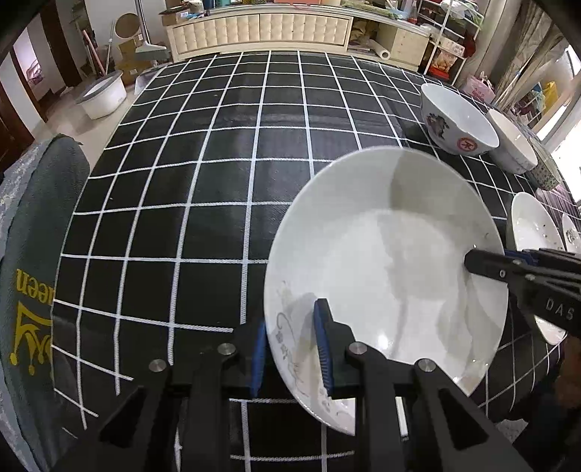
Q: What distance separates pixel [348, 116] from the camera (meters)? Reply in plain English.
A: Maybe 0.230 m.
Q: Pixel [194, 278] closer than 0.3 m to the lens? Write 1 for yes and 0 for no.
A: 1
Q: Based on this photo, what's the distance between pixel [343, 86] and pixel [376, 193] (meters)? Reply in plain English.
A: Close to 0.218 m.
